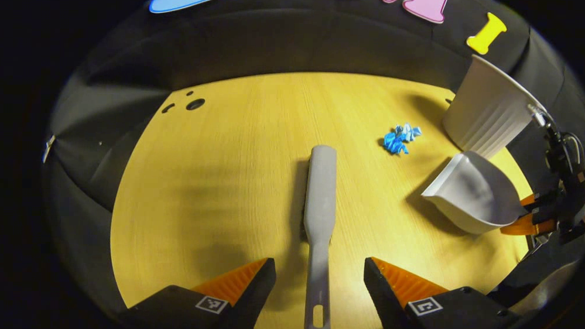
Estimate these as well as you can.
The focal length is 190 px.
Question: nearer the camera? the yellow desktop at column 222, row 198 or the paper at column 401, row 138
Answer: The yellow desktop is in front.

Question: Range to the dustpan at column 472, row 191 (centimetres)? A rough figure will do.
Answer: 24 centimetres from the camera.

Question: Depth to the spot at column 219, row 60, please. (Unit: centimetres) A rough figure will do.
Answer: Somewhere near 39 centimetres.

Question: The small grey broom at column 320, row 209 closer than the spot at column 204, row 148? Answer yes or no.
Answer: Yes.

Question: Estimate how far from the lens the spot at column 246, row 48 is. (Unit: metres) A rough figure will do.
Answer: It's about 0.37 metres away.

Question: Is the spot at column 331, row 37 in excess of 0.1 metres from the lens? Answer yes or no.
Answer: Yes.

